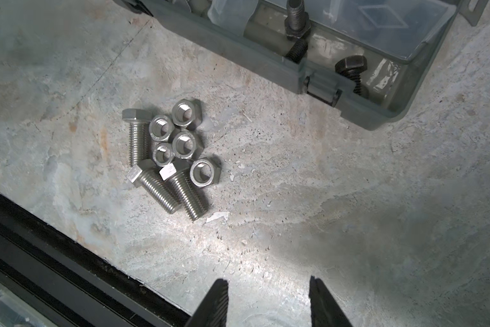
Approaching the silver nut @ <186, 115> to sweep it over to the black screw @ <350, 65>: come at it from the right or left, in camera terms?
A) left
B) right
A
Would a gripper nudging the black screw @ <350, 65> straight to the image's vertical midline push it left or right?
A) right
B) left
B
Would shoving the silver screw @ <137, 117> leftward bring it closer to the middle of the picture?
A) yes
B) no
B
